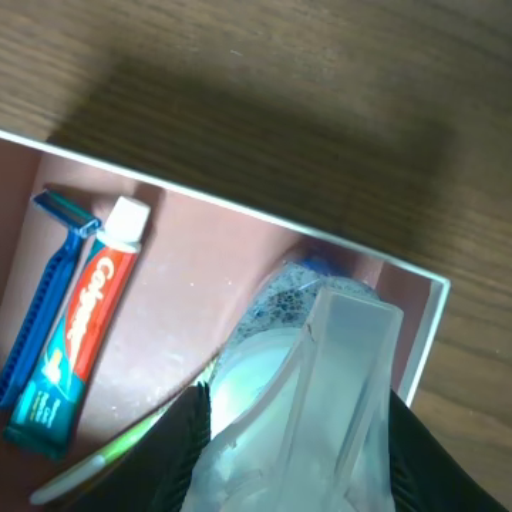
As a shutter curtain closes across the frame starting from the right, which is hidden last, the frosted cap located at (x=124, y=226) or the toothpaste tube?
The toothpaste tube
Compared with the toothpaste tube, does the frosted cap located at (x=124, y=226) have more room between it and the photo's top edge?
No
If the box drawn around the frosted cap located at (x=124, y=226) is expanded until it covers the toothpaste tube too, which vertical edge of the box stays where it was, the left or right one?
Right
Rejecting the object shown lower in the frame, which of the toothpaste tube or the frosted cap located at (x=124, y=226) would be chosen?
The frosted cap
